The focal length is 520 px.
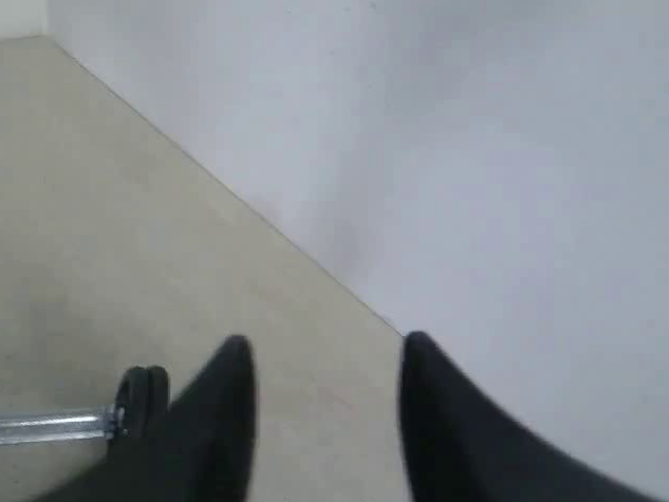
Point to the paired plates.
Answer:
(144, 393)

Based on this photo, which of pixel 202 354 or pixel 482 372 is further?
pixel 202 354

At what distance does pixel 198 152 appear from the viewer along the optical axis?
2.651ft

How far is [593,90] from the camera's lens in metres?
0.418

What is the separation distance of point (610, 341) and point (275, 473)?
0.355 m

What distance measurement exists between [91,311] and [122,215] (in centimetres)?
16.2

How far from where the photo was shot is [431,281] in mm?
628

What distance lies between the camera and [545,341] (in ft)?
1.842

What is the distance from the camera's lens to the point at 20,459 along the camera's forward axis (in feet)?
1.527

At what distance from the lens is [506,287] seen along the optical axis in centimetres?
56.1

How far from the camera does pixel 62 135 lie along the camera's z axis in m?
0.773

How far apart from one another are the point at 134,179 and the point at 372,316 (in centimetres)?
39.9

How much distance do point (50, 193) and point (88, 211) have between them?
0.055 m

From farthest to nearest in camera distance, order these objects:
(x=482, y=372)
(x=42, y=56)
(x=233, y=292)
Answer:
(x=42, y=56) → (x=233, y=292) → (x=482, y=372)

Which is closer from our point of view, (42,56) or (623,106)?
(623,106)

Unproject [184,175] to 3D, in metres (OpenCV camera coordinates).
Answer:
(-0.233, -0.117, 0.805)

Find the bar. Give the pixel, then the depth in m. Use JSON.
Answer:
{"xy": [50, 426], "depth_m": 0.496}

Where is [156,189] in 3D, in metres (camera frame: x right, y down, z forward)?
(-0.260, -0.090, 0.761)

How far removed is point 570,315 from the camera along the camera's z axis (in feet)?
1.729
